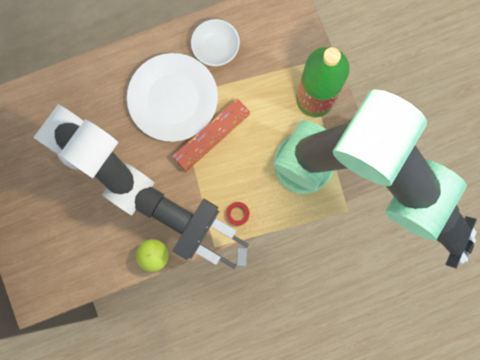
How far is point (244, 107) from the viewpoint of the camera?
5.215 ft

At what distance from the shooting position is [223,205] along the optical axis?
1593 mm

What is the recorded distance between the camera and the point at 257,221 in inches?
62.51

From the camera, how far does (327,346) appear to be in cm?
237.7

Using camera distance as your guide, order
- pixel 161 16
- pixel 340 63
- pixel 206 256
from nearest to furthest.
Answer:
pixel 340 63
pixel 206 256
pixel 161 16

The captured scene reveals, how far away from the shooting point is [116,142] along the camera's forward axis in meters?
1.348

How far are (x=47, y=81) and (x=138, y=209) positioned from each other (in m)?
0.407

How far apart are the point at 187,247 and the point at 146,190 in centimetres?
14.4

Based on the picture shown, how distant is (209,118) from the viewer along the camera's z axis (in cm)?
160.2

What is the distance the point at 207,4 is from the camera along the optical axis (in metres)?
2.038

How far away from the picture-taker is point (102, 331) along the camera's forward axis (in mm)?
2386

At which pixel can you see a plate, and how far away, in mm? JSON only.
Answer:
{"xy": [172, 97], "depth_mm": 1626}

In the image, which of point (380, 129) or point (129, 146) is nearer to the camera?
point (380, 129)

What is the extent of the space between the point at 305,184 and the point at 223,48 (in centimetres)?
39.3

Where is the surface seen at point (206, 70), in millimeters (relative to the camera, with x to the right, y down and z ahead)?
(-76, -248, 1618)

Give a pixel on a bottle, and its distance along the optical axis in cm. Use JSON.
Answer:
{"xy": [322, 81], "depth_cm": 137.6}

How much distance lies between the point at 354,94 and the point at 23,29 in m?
1.201

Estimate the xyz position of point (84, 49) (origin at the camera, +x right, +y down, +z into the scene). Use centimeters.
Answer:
(-44.1, -36.9, 201.6)

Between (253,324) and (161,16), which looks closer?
(161,16)
